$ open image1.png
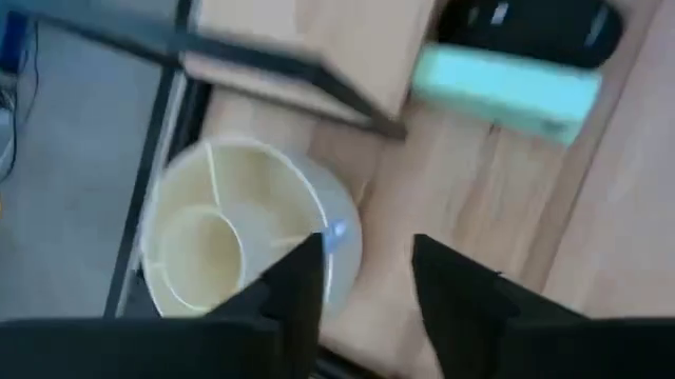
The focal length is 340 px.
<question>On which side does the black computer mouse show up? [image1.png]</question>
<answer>Right</answer>
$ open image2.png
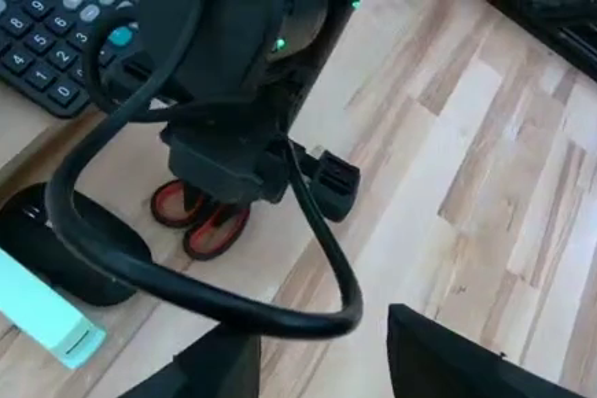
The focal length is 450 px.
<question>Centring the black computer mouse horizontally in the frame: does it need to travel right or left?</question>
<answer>Right</answer>
